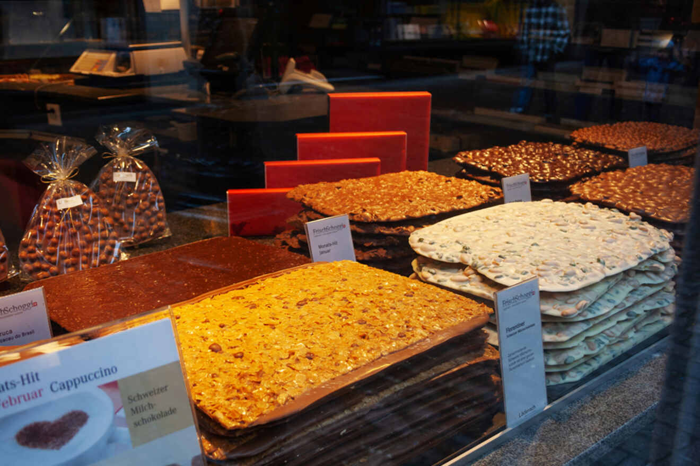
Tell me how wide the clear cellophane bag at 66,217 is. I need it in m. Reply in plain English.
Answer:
About 0.13 m.
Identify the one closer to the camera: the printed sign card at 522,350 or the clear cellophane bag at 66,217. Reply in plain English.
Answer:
It's the printed sign card.
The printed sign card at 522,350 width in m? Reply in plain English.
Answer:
About 0.05 m, judging by the image.
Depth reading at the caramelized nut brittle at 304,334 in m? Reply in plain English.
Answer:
About 1.07 m from the camera.
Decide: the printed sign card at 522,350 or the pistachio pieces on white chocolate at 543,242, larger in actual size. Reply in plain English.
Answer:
my pick is the pistachio pieces on white chocolate
